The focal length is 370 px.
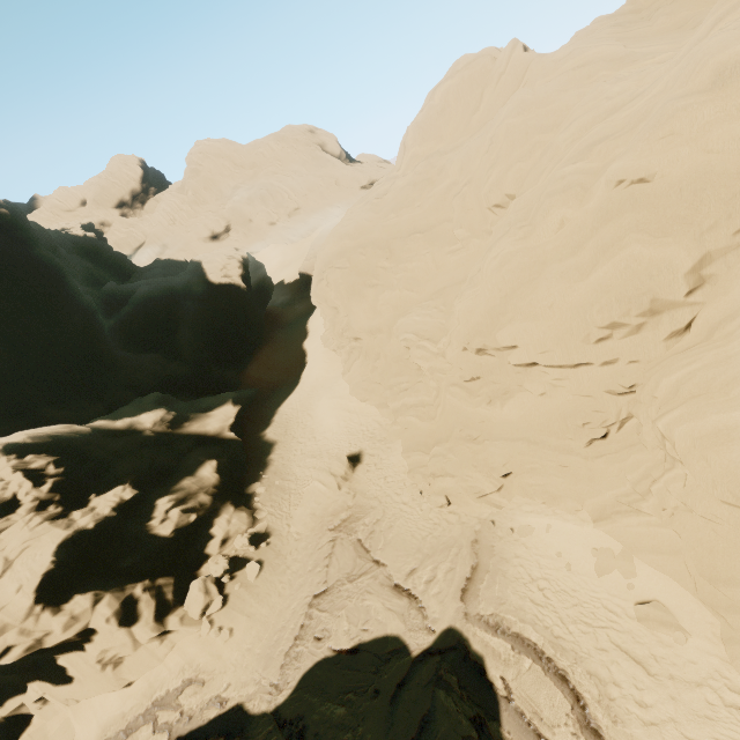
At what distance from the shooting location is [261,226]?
245ft

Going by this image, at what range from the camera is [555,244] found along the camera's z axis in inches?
469

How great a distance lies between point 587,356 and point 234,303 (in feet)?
117

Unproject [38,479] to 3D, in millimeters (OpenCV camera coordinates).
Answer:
(-16619, 5482, 18562)

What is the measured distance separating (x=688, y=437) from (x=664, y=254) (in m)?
4.47

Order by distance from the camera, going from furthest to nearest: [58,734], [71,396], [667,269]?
[71,396] > [58,734] > [667,269]

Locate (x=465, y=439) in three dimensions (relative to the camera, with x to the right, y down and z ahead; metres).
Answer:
(4.35, 3.19, 16.88)

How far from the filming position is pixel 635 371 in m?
11.1

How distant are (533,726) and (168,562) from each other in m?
16.6

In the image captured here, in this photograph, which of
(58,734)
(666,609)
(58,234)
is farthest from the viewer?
(58,234)

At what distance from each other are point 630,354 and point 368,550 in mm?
13330

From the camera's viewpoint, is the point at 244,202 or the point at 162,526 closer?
the point at 162,526

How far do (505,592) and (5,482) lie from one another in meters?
23.1

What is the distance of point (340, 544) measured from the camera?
18.2 meters

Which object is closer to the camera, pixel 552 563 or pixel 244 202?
pixel 552 563

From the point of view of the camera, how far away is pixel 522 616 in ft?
40.7

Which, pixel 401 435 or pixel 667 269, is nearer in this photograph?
pixel 667 269

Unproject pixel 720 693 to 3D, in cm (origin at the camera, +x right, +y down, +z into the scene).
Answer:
(873, 804, 920)

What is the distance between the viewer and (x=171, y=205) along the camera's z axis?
259 ft

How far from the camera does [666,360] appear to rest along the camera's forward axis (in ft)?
33.1

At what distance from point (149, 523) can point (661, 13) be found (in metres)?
33.9

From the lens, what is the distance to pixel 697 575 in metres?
9.58

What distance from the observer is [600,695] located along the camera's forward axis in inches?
402
